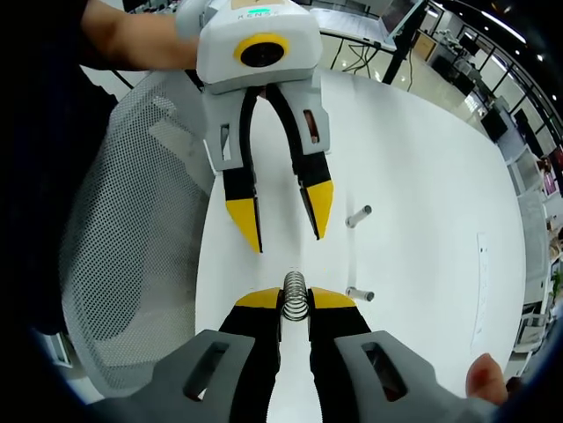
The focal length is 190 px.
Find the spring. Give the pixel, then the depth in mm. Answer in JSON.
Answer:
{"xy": [296, 295], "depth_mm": 111}

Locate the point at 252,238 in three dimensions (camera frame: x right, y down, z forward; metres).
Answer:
(-0.026, 0.021, 0.137)

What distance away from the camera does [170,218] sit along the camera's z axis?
226 millimetres

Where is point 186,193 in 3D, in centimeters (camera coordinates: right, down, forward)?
(-15.7, -2.5, 25.6)

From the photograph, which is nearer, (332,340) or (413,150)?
(332,340)

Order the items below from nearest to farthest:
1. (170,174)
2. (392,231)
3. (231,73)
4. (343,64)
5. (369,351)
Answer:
(369,351)
(231,73)
(170,174)
(392,231)
(343,64)

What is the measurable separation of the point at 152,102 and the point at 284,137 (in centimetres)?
22.0

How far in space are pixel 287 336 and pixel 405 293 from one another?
0.612 feet

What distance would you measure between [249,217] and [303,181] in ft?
0.151

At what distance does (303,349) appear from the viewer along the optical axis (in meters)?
0.194

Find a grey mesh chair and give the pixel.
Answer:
[133, 221]

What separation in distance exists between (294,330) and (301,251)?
0.106 meters

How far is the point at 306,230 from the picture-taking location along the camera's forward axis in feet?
0.823

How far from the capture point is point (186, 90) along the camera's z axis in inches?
8.10

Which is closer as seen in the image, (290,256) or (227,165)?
(227,165)

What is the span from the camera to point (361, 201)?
0.271 m

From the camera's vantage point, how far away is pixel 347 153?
30.1 centimetres

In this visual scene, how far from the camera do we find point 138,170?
17.5 cm

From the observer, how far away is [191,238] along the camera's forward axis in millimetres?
263
